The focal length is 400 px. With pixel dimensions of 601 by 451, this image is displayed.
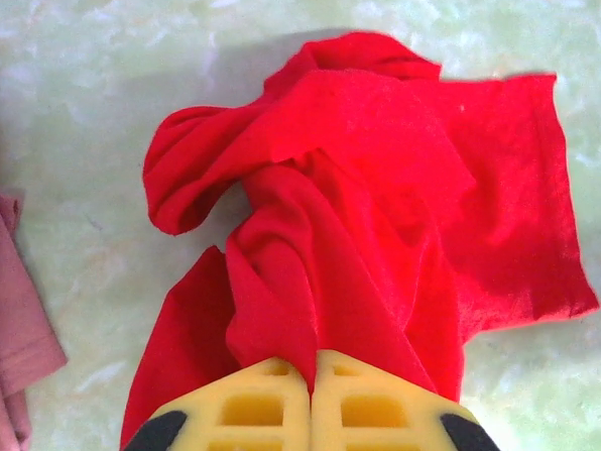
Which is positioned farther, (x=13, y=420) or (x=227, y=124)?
(x=13, y=420)

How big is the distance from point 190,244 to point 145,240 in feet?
0.09

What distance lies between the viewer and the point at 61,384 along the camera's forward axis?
22.5 centimetres

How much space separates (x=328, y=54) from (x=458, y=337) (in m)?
0.20

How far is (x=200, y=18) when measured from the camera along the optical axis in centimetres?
26.5

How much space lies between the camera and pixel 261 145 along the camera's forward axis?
174 millimetres

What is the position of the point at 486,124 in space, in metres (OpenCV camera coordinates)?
(0.133, -0.072, 0.278)

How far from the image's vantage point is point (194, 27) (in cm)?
26.4

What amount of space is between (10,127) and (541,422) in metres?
0.39

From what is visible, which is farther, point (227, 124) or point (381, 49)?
point (381, 49)

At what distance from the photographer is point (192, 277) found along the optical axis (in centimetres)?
21.9

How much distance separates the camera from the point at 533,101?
0.29 meters

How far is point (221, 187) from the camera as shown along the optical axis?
7.68 inches

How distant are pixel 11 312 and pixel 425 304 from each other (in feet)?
0.77

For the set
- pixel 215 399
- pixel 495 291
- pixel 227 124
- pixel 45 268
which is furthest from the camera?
pixel 495 291

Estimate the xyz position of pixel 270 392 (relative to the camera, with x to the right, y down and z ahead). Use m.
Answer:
(-0.005, 0.030, 0.071)

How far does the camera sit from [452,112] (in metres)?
0.27

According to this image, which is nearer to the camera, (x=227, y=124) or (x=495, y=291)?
(x=227, y=124)

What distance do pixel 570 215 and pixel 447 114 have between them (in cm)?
11.5

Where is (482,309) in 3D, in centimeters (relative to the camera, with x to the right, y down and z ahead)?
(11.8, 5.4, 25.5)

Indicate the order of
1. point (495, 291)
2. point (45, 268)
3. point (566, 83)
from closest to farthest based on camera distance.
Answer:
point (45, 268), point (495, 291), point (566, 83)

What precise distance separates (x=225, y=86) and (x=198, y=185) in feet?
0.35

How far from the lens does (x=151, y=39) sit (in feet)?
0.85
